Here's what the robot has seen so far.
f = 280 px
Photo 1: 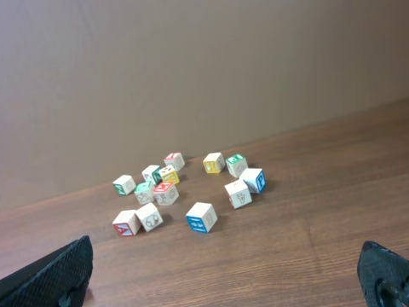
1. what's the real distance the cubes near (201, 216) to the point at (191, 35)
0.351 meters
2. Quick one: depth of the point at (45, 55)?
0.570 meters
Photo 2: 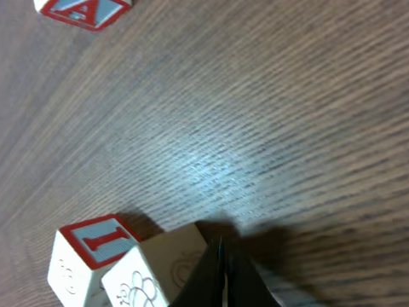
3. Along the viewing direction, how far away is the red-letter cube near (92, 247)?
0.123 meters
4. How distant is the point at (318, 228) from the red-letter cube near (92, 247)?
0.094 meters
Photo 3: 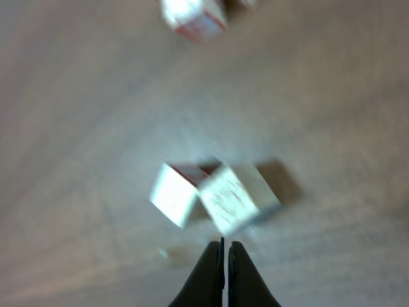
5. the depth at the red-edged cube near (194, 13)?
0.181 meters
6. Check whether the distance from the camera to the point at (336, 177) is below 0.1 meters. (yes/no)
no
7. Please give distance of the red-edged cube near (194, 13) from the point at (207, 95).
0.055 meters
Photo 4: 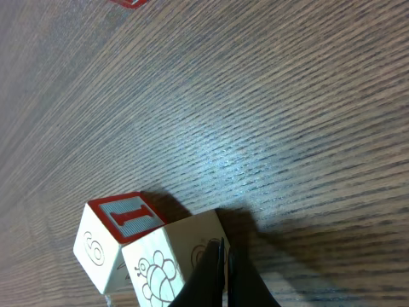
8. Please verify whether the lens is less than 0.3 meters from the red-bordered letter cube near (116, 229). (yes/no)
yes
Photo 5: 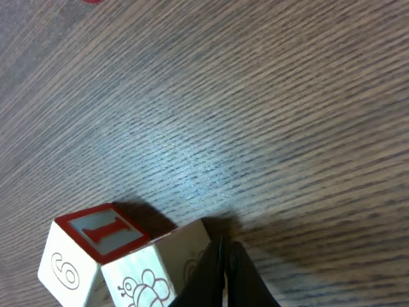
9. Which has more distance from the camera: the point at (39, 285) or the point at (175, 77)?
the point at (39, 285)
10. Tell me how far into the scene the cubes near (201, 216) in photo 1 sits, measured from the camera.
0.386 meters
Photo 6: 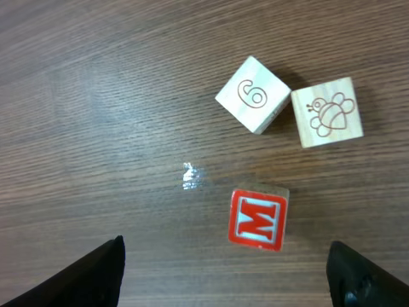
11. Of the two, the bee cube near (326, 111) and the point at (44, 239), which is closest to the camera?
the bee cube near (326, 111)
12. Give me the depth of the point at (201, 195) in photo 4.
0.124 meters
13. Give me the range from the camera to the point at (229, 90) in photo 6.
0.150 meters
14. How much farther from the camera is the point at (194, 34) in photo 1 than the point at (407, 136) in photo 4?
0.462 meters
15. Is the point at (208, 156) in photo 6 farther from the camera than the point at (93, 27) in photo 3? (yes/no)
no
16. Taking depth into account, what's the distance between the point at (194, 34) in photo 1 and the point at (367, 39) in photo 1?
0.342 meters
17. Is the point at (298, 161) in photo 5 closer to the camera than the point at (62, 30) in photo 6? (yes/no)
yes
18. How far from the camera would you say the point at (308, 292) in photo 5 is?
0.095 meters
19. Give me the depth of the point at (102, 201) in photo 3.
0.285 meters
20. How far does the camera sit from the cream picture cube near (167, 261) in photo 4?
0.095 meters
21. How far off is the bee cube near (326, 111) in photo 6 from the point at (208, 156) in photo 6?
0.083 meters
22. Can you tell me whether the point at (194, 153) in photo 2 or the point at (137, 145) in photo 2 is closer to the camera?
the point at (194, 153) in photo 2
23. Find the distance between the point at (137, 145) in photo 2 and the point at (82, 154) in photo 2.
0.049 meters
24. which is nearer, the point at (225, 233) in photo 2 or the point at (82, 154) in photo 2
the point at (225, 233) in photo 2
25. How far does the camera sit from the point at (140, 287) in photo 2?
0.096 meters
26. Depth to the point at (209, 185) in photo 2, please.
0.111 meters
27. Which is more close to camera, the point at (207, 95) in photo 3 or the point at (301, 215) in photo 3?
the point at (301, 215) in photo 3
